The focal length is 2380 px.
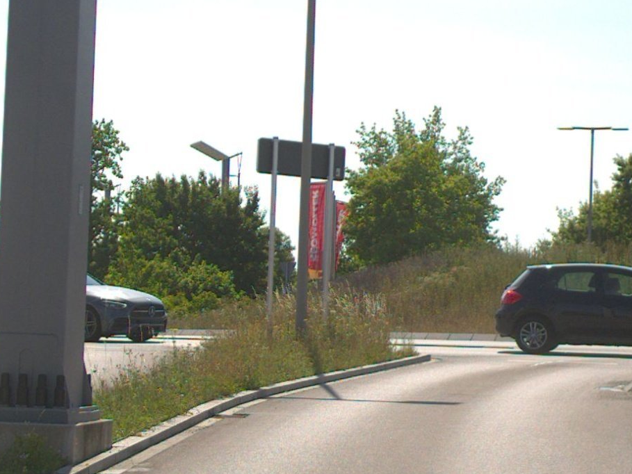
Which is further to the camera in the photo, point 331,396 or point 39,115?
point 331,396

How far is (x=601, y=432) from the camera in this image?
20209mm

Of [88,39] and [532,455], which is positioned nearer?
[88,39]

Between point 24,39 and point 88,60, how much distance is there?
18.3 inches

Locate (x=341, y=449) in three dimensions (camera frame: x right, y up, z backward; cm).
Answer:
(19, -164, -1846)

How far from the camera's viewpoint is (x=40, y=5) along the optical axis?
54.7 ft

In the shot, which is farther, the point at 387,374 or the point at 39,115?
the point at 387,374

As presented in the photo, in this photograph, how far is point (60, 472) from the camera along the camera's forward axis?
15210 mm

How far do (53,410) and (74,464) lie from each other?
3.22 feet

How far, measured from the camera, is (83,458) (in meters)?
16.0

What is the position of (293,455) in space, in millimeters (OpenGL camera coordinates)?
(-164, -1625, -17776)

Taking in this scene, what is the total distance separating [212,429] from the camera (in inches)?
798

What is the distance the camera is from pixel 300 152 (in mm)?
34030

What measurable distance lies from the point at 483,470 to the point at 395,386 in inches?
391

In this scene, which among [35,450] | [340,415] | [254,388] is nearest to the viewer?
[35,450]

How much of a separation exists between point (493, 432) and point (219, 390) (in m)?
3.40

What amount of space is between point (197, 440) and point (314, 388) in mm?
7046

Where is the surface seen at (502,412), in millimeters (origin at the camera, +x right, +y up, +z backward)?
(1802, -1684, -22976)

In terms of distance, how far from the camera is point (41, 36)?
54.7ft

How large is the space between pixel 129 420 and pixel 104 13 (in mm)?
3742

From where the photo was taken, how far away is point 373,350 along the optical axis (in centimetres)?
3072

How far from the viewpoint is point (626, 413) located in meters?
23.1

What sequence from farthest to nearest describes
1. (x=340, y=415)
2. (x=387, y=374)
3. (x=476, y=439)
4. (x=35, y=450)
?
(x=387, y=374) → (x=340, y=415) → (x=476, y=439) → (x=35, y=450)
